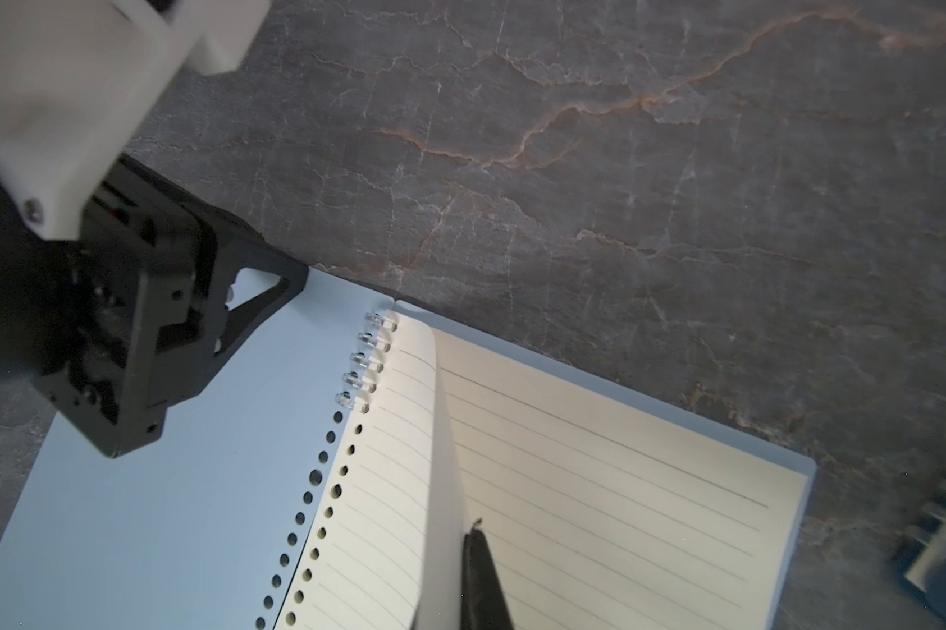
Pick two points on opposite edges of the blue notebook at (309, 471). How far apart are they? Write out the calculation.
Physical size ~ 39.5 cm
Opposite edges: (32, 471), (814, 471)
Apparent size = 814 - 32 = 782 px
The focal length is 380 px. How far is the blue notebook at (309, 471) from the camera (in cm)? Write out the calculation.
Distance = focal length * physical size / apparent size = 380 * 39.5 / 782 = 19.2 cm
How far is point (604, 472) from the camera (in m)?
0.157
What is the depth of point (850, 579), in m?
0.135
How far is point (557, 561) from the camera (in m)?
0.155
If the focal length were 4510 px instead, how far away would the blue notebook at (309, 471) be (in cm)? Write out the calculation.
Distance = focal length * physical size / apparent size = 4510 * 39.5 / 782 = 227.8 cm
